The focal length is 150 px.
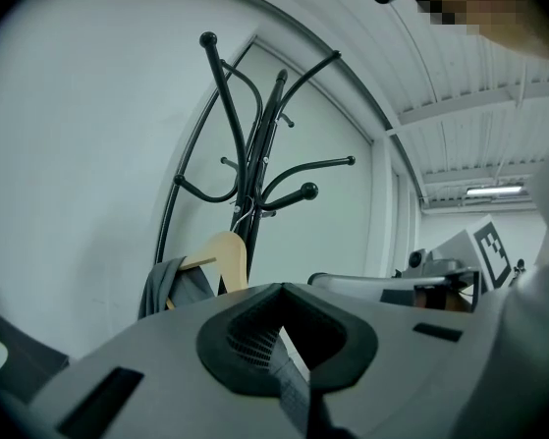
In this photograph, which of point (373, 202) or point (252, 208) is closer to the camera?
point (252, 208)

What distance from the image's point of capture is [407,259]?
5.290 feet

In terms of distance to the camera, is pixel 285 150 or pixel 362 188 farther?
pixel 362 188

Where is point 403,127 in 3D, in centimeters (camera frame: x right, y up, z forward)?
(142.0, 102.3, 114.5)

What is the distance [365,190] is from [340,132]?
1.960 ft

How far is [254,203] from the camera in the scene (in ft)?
0.787

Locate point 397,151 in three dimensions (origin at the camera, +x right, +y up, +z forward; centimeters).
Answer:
(165.0, 91.2, 152.9)

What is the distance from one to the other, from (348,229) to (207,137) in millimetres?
1101

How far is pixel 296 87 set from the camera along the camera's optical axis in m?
0.253

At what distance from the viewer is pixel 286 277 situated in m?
0.767

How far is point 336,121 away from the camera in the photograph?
1.058 m

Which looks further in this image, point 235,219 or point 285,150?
point 285,150

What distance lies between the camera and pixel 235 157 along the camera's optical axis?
2.069 feet

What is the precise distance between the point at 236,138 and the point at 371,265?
1500 mm

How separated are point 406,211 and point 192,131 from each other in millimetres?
2594

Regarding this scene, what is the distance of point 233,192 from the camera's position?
25.6cm

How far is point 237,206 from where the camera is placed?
23.7 cm

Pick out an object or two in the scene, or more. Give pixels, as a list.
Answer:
- hanger [224, 257]
